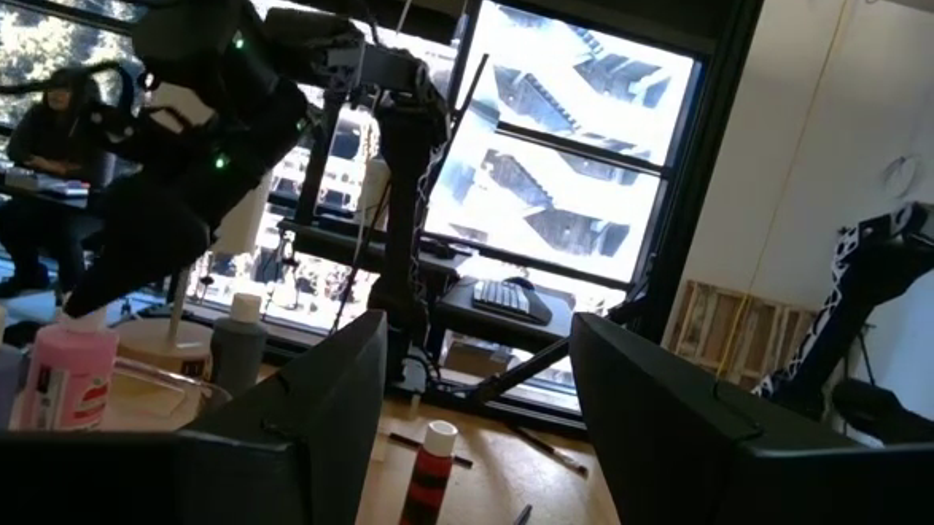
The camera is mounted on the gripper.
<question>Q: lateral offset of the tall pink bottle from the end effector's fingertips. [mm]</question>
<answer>Taken left-right from the claw, the tall pink bottle is located 259mm left.</answer>
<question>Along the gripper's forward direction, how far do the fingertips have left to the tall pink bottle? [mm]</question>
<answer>The approach-axis offset between the TCP and the tall pink bottle is 194mm.</answer>
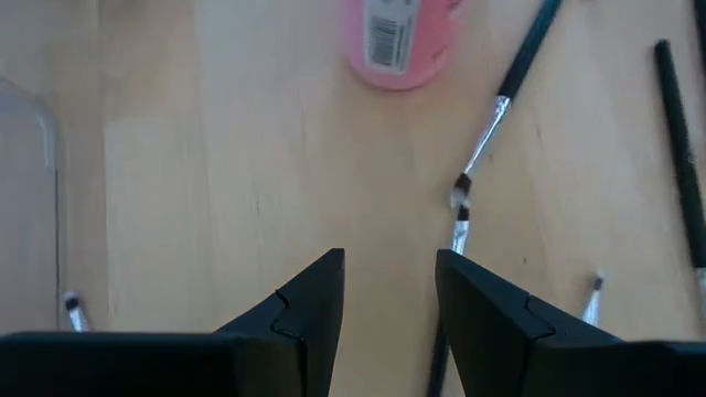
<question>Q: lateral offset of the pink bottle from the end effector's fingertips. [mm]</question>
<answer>Taken left-right from the claw, the pink bottle is located 5mm right.</answer>
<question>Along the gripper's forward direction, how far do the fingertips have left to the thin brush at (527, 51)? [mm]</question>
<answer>The approach-axis offset between the TCP and the thin brush at (527, 51) is 83mm.</answer>
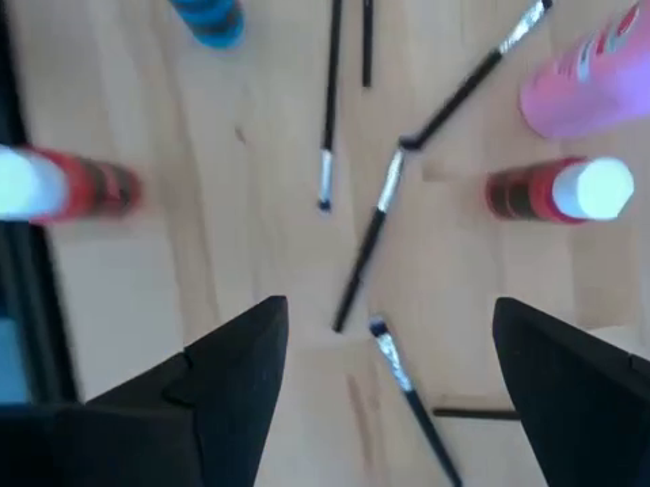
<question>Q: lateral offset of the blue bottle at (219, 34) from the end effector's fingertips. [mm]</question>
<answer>Taken left-right from the claw, the blue bottle at (219, 34) is located 89mm left.</answer>
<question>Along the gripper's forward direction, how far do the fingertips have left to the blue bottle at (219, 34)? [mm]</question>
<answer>The approach-axis offset between the TCP and the blue bottle at (219, 34) is 181mm.</answer>
